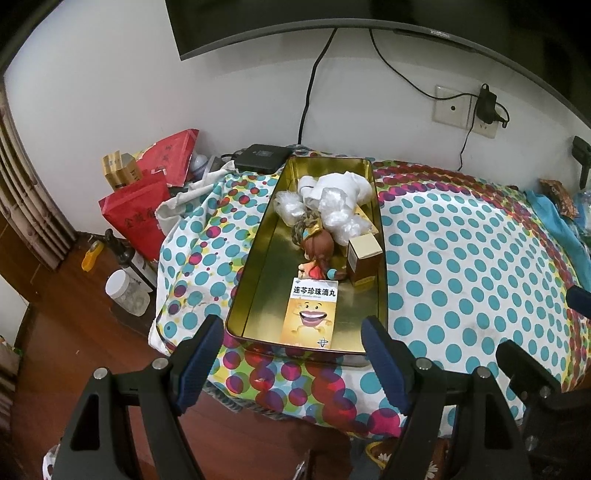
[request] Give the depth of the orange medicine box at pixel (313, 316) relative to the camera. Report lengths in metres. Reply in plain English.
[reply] About 0.223 m from the camera.
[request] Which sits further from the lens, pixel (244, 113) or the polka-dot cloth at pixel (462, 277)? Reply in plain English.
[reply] It would be pixel (244, 113).
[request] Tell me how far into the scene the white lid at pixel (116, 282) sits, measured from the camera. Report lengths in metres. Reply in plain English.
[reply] Approximately 0.397 m.
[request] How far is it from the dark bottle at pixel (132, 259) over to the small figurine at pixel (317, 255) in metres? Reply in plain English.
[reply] Roughly 0.414 m.
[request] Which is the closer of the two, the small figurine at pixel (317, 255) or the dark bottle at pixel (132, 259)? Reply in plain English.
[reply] That would be the small figurine.
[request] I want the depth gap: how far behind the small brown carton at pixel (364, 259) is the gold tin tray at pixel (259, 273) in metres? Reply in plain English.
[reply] 0.071 m, approximately.
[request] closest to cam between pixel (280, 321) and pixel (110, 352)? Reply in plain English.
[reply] The closer one is pixel (280, 321).
